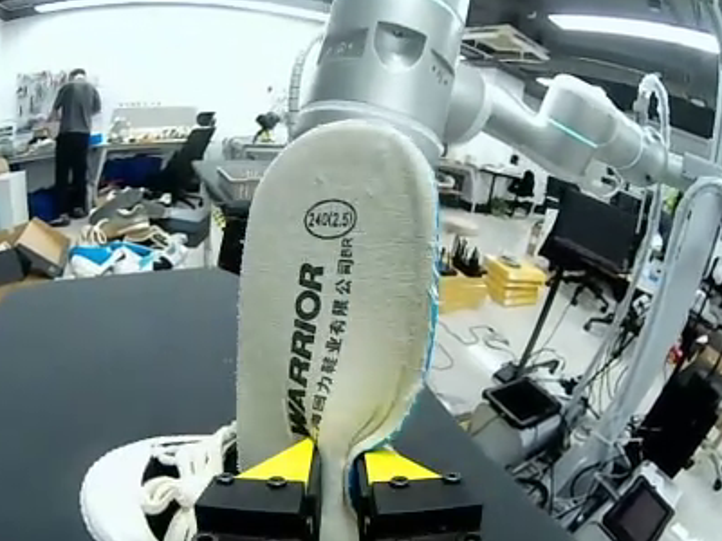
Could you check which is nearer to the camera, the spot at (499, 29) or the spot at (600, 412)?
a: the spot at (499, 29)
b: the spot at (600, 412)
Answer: b: the spot at (600, 412)
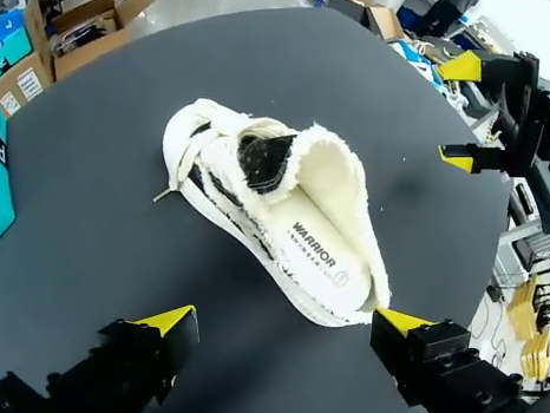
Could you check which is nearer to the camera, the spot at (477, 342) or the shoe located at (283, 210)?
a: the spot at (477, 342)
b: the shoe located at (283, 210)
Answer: b: the shoe located at (283, 210)
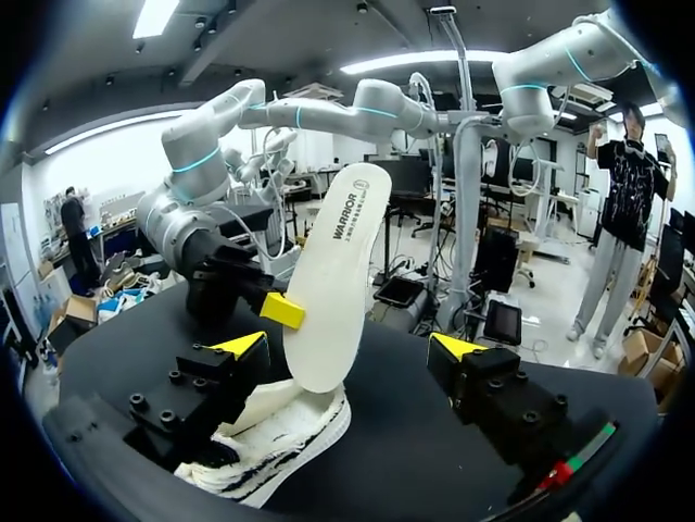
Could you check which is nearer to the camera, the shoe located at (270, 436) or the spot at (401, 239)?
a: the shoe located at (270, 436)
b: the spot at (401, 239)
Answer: a: the shoe located at (270, 436)
